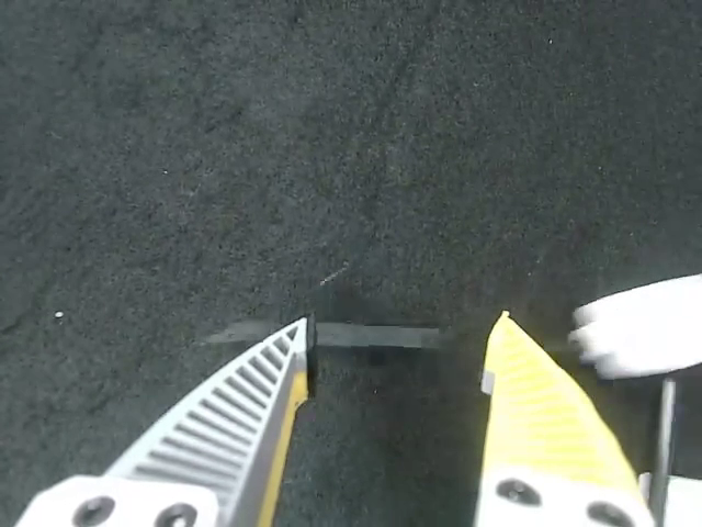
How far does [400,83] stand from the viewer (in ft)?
0.696

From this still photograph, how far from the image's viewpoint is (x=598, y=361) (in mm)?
177

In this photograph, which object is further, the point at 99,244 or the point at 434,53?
the point at 434,53

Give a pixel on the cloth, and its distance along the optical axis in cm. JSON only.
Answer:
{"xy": [163, 131], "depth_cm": 19.7}

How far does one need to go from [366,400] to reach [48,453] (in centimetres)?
10.6

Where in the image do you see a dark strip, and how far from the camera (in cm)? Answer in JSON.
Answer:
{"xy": [373, 336], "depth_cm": 18.3}

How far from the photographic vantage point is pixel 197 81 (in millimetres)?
203

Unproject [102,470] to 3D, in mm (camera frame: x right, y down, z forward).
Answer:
(-77, 70, 164)

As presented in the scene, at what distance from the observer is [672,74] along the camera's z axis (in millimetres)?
228

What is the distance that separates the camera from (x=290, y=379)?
0.361 feet

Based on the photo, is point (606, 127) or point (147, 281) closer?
point (147, 281)

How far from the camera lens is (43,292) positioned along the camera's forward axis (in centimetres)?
17.6

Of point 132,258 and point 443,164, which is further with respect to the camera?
point 443,164

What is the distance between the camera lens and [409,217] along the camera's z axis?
196 mm

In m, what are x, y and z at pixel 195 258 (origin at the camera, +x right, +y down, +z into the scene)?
(-0.053, 0.000, 0.184)

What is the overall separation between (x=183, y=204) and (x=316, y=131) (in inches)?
2.37

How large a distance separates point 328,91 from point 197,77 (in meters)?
0.053

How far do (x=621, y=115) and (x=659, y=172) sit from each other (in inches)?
1.16

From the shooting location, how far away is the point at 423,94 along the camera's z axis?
0.212m
